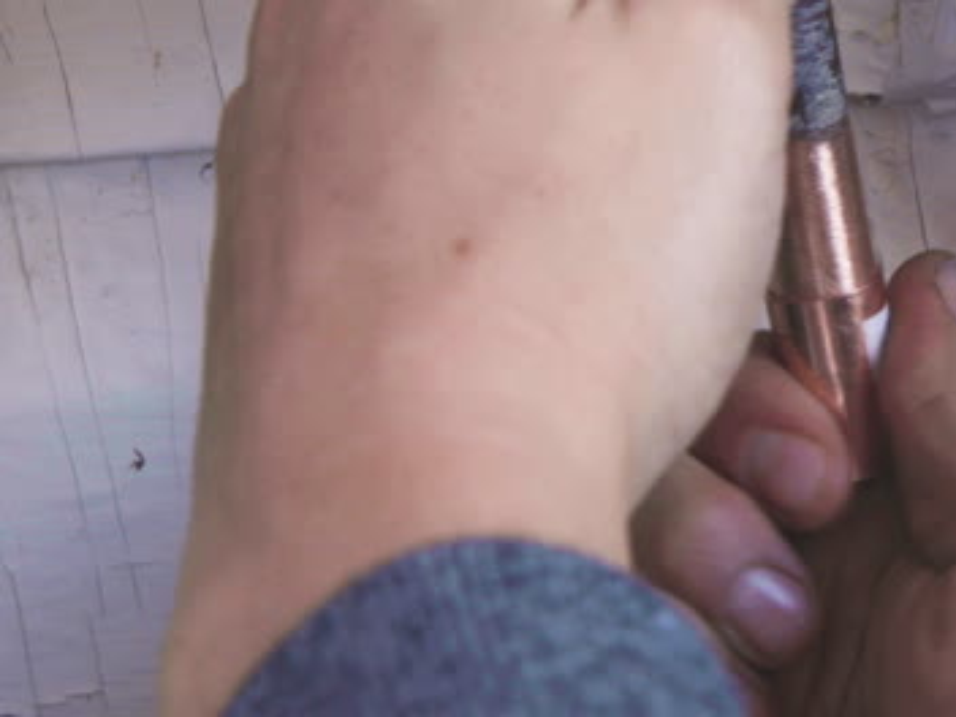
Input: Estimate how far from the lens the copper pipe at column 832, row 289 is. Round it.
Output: Approximately 48 centimeters
